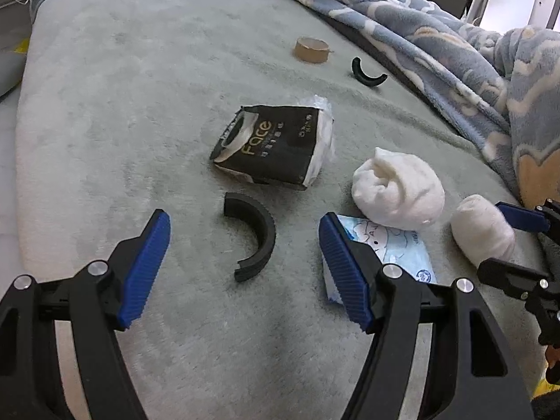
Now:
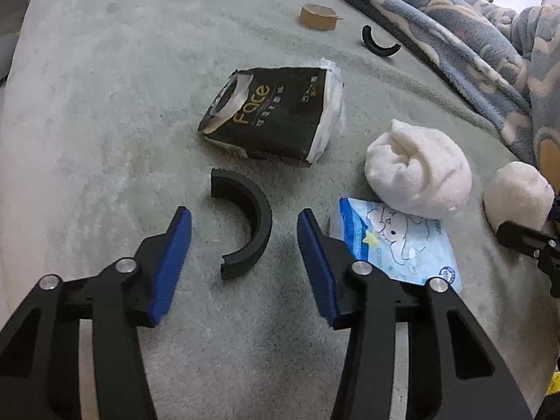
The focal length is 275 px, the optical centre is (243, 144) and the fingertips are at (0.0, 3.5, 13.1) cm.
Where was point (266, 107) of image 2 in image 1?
[269, 141]
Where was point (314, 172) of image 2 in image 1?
[309, 194]
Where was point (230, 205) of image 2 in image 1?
[240, 222]
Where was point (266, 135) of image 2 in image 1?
[269, 164]
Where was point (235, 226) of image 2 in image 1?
[245, 239]
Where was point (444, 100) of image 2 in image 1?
[427, 125]
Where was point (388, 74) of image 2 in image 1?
[376, 104]
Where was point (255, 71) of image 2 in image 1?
[259, 108]
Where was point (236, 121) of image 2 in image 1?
[244, 152]
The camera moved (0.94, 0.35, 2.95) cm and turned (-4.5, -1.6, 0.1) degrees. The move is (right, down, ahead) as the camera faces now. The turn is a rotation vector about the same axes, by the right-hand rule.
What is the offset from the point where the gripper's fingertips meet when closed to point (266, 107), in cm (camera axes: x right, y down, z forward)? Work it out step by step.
In image 1: (269, 141)
Lens distortion: small
Without the rotation = (269, 141) rotated by (4.5, 1.6, -0.1) degrees = (277, 119)
Parallax in y = 119 - 107 = 12 px
Pixels from centre = 119 - 144 = -25 px
Depth = (focal length * move down - pixels from centre * move ahead) / parallax = (275 * 0.35 - (-25) * 2.95) / 12 = (96.25 - (-73.75)) / 12 = 170 / 12 = 14.2 cm
Right of the camera = (x - centre x) * depth / focal length = (266 - 243) * 14.2 / 275 = 1.2 cm
Down from the camera = (y - centre y) * depth / focal length = (107 - 144) * 14.2 / 275 = -1.9 cm
From the fingertips = (right, down, depth) - fingertips = (1.2, -1.9, 14.2) - (0.0, 3.5, 13.1) = (1.2, -5.4, 1.1) cm
If I closed now, would that point be between the fingertips? no
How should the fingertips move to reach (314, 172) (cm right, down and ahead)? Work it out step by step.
In image 1: (309, 194)
Lens distortion: small
Without the rotation = (309, 194) rotated by (4.5, 1.6, -0.1) degrees = (316, 172)
Parallax in x = 316 - 314 = 2 px, too small to triangulate
Estimated depth ≈ 15.8 cm
Right of the camera ≈ 4.2 cm
Down from the camera ≈ 1.7 cm
From the fingertips = (right, down, depth) - fingertips = (4.2, 1.7, 15.8) - (0.0, 3.5, 13.1) = (4.2, -1.8, 2.7) cm
If I closed now, would that point be between the fingertips? no
